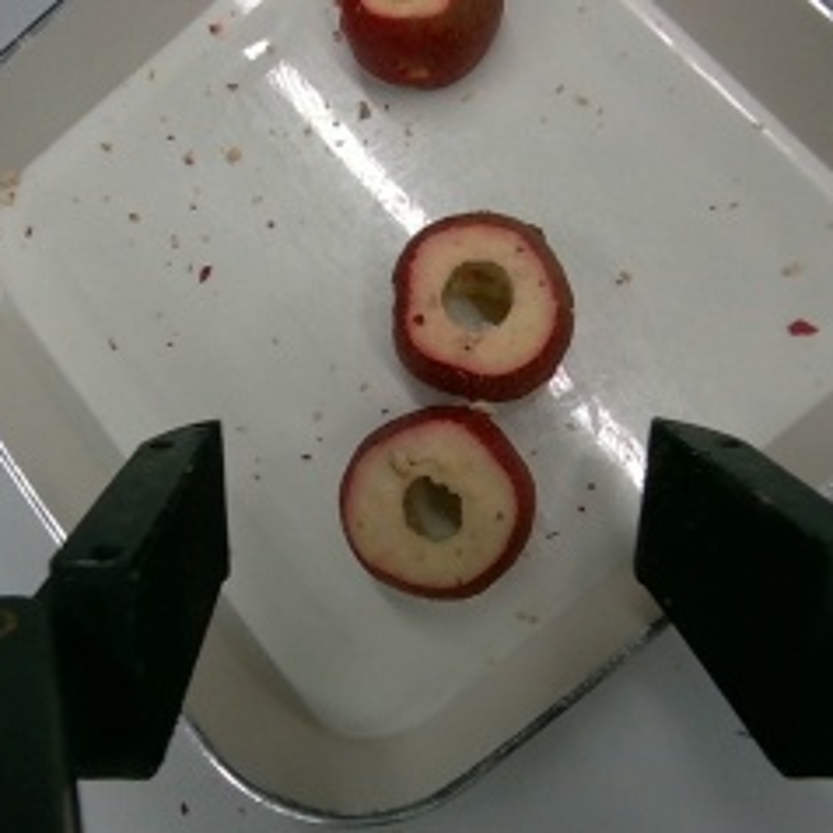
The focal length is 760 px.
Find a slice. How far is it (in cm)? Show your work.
Position in the image: (435, 481)
Opposite edges: (341, 502), (533, 502)
Size in pixels = 533 - 341 = 192 px
True size ≈ 2.9 cm
Distance = focal length × true size / size in pixels = 760 × 2.9 / 192 = 11.5 cm
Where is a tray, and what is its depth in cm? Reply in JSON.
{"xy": [169, 187], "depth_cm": 15.0}
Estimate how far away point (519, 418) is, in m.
0.134
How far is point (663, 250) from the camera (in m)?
0.133
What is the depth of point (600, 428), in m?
0.132
